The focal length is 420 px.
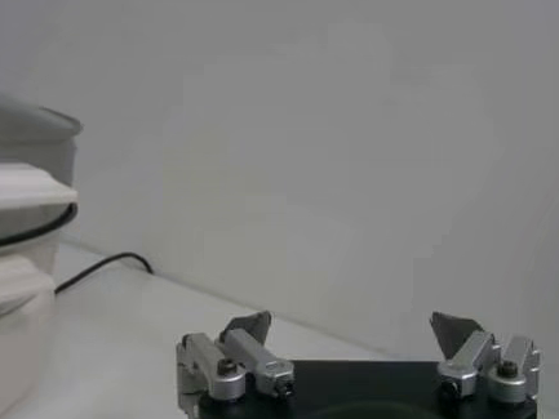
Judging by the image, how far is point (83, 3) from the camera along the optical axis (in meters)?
0.640

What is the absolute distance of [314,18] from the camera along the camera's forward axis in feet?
1.687

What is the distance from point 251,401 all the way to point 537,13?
0.480m

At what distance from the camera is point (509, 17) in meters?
0.430

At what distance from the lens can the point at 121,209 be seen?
65.8 centimetres

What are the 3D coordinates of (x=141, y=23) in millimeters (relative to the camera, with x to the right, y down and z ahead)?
(-185, -252, 607)

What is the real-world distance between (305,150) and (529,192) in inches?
10.62

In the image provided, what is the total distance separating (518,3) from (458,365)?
1.428 ft

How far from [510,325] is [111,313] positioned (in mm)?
474

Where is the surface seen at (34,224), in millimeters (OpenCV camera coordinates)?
(-165, 11, 308)

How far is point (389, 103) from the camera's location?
490mm

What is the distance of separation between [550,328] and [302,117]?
0.389 meters

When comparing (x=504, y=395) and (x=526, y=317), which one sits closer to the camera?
(x=504, y=395)

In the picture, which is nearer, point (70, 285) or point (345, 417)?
point (345, 417)

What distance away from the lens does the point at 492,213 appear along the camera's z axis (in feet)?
1.507

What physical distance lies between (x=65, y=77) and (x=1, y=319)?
46.7 centimetres

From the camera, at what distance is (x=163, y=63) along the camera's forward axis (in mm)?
601

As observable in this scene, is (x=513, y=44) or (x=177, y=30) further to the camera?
(x=177, y=30)

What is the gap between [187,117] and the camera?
1.956ft

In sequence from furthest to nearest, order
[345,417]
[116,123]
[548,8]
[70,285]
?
[116,123] > [70,285] > [548,8] > [345,417]

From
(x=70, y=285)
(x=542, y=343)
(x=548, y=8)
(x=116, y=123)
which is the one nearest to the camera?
(x=548, y=8)

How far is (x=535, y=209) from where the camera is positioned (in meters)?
0.442

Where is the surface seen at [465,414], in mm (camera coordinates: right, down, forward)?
(60, 66, 128)
